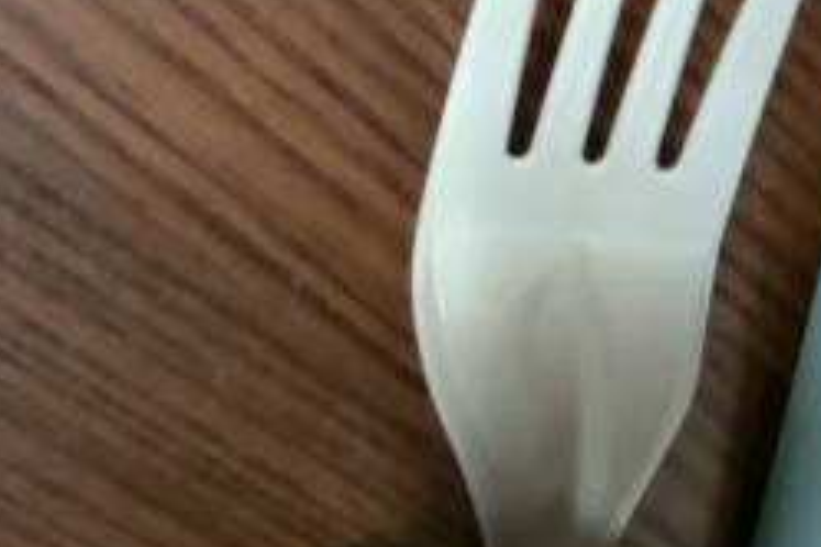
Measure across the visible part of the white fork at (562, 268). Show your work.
True size ≈ 2.6 cm
Edges: (419, 225), (706, 313)
Apparent size = sqrt((706 - 419)^2 + (313 - 225)^2) = 300 px
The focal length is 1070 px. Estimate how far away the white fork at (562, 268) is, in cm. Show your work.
Distance = focal length * true size / apparent size = 1070 * 2.6 / 300 = 9.3 cm
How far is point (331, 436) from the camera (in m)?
0.095
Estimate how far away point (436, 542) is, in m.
0.099
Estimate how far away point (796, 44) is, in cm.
9.5
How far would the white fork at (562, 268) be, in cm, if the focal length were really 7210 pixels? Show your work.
Distance = focal length * true size / apparent size = 7210 * 2.6 / 300 = 62.5 cm
